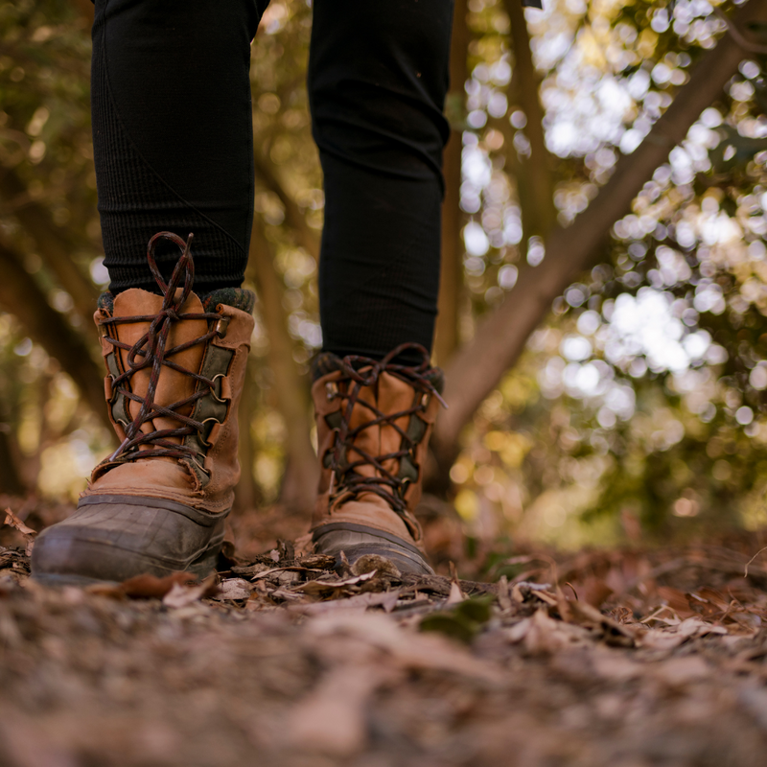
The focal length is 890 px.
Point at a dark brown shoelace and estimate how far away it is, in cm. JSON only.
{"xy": [159, 360], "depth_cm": 81.7}
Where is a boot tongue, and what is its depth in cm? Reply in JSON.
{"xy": [182, 359], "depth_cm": 83.3}
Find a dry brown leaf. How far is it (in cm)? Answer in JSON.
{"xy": [406, 644], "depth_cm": 54.9}
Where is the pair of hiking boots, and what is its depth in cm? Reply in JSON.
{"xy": [201, 442], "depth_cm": 84.0}
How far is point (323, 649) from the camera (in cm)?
54.8
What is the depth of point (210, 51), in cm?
81.4
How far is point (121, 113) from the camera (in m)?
0.809
